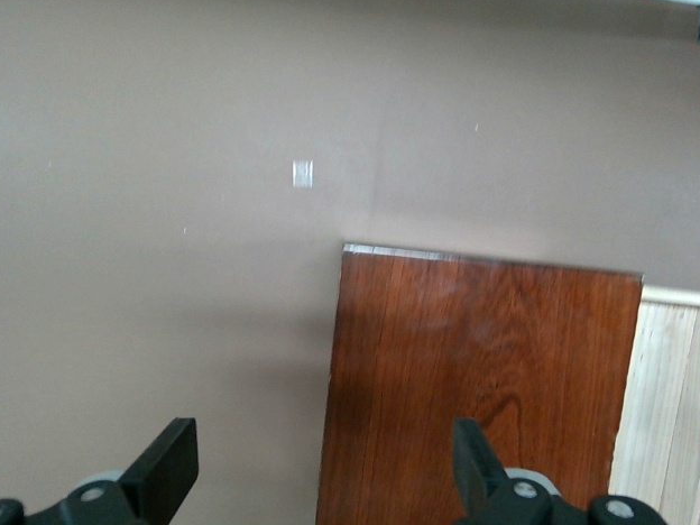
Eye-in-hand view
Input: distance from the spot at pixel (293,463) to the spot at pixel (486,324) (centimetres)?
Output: ~36.5 centimetres
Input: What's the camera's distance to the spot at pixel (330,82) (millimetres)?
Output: ~548 millimetres
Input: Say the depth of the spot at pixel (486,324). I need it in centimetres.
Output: ~36.1 centimetres
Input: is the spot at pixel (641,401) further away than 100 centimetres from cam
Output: no
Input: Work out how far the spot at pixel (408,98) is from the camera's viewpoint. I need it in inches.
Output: ~21.8 inches
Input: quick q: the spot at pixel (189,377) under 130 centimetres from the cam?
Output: yes
